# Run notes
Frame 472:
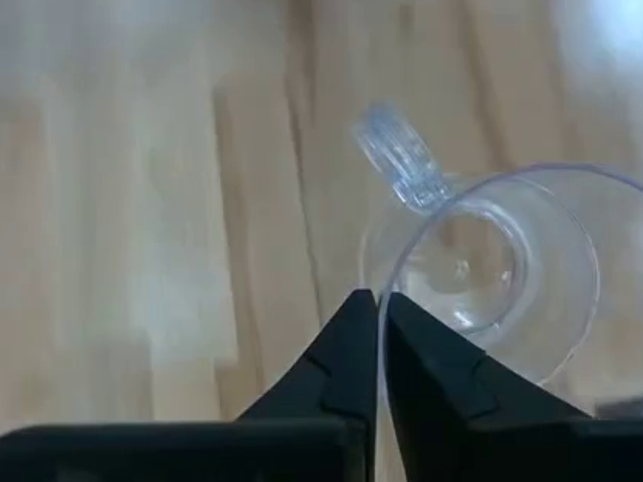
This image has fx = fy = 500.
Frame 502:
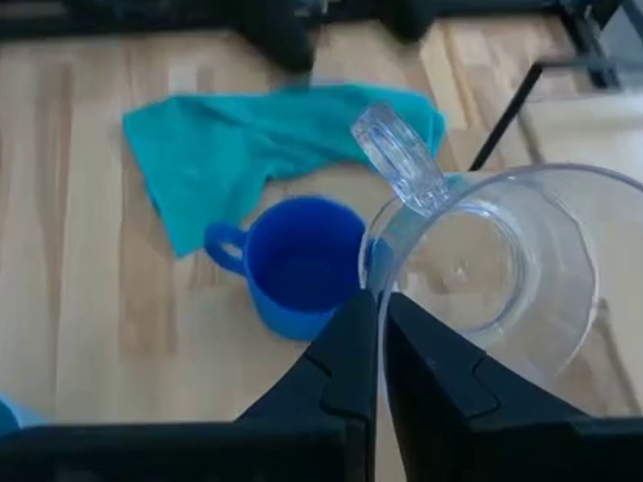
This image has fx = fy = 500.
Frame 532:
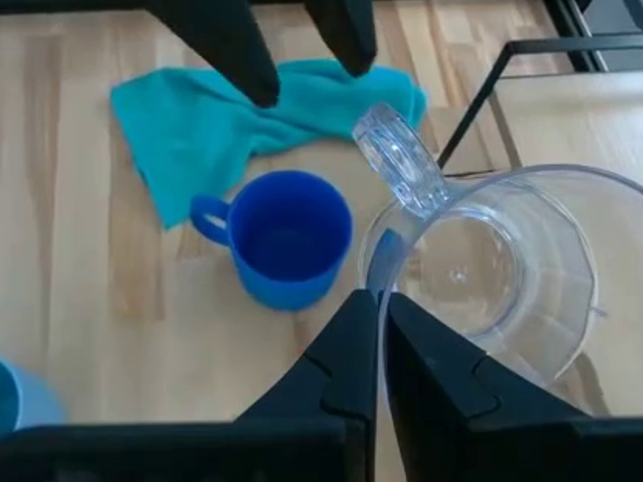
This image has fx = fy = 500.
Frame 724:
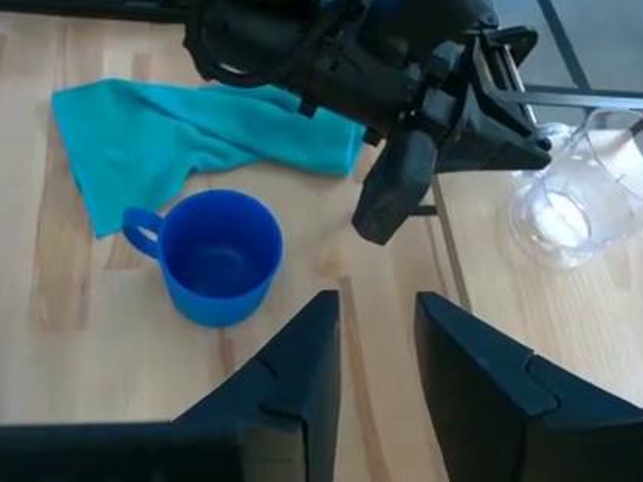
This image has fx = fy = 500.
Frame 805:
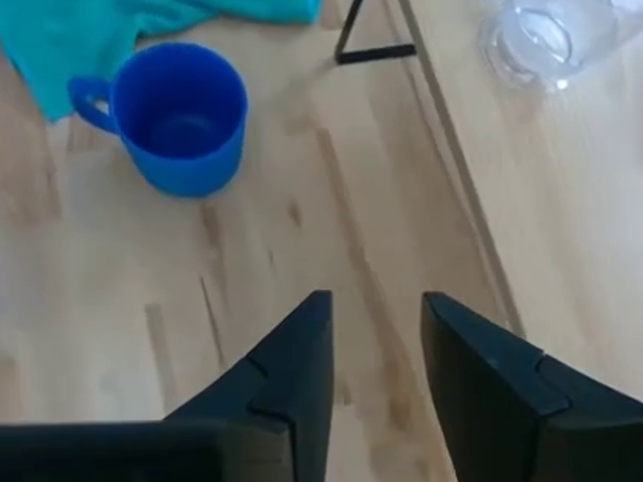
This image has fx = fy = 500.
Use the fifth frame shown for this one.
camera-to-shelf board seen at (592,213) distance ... 29.3cm
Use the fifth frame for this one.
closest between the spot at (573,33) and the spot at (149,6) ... The spot at (573,33)
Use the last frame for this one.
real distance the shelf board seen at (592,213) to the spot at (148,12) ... 37.4cm
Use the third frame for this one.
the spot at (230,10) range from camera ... 10.1cm
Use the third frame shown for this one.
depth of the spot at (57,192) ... 43.8cm
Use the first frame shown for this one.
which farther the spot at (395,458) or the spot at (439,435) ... The spot at (395,458)
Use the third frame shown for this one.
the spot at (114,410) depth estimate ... 37.9cm
